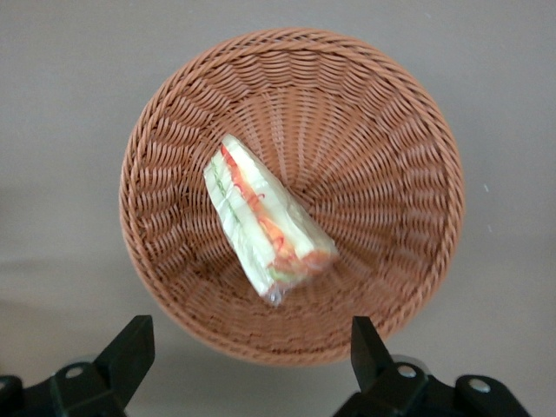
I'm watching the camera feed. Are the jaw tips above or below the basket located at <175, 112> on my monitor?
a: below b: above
a
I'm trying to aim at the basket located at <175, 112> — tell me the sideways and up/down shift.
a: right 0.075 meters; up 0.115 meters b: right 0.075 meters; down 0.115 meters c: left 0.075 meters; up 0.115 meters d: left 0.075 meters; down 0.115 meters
c
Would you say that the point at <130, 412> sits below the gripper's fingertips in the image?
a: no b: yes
b
